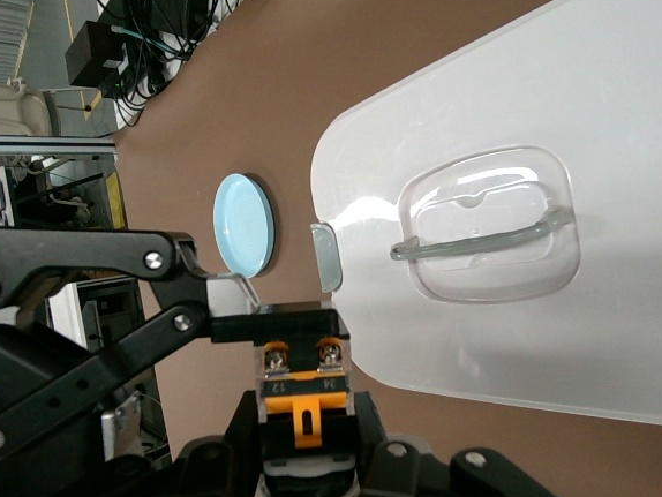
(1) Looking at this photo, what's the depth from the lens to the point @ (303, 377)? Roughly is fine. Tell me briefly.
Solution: It's 128 millimetres away.
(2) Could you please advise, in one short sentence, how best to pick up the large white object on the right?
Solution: Please grip it firmly by its handle and lift slowly, keeping it level.
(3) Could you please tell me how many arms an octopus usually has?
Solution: Eight arms
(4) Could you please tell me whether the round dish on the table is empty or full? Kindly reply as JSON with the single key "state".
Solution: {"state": "empty"}
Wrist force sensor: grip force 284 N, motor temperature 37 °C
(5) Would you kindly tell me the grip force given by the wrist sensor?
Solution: 284 N
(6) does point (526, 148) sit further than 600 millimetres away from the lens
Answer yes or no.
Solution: no
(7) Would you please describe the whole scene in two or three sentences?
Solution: A brown work surface holds a small light blue dish and a large white object with rounded corners and a grey handle. Black gripper parts with an orange and black component between them fill the bottom of the view. Cables and assorted equipment can be seen in the background on the left.
